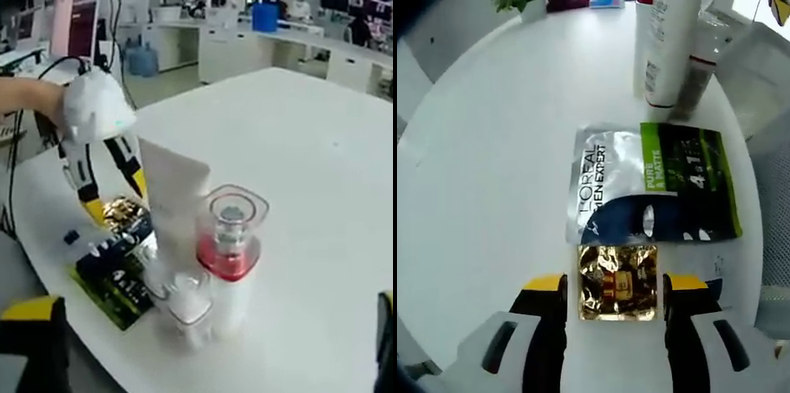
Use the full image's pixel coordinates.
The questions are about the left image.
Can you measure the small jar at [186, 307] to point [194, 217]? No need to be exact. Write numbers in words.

Seven centimetres

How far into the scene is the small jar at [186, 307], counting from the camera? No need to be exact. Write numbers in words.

Eighteen centimetres

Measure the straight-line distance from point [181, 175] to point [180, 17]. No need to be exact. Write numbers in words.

Three hundred ninety-two centimetres

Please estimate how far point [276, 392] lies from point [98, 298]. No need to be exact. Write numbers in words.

Twenty-one centimetres

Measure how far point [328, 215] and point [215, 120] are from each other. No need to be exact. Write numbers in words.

Thirty-seven centimetres

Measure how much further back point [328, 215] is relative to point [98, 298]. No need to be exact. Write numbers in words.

Nine centimetres

